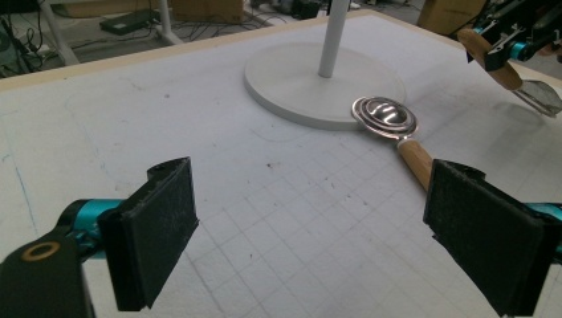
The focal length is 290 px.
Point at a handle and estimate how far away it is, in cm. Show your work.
Position in the image: (416, 157)
Edges: (410, 168), (429, 154)
Apparent size = √((429 - 410)² + (168 - 154)²) = 24 px
Actual size ≈ 2.2 cm
Depth = focal length × actual size / apparent size = 290 × 2.2 / 24 = 26.6 cm
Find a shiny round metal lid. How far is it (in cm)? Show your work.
Position in the image: (383, 115)
Edges: (353, 104), (415, 128)
Apparent size = √((415 - 353)² + (128 - 104)²) = 66 px
Actual size ≈ 7.0 cm
Depth = focal length × actual size / apparent size = 290 × 7.0 / 66 = 30.8 cm
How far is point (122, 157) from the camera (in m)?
0.250
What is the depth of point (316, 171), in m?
0.261
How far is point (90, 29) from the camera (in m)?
1.838
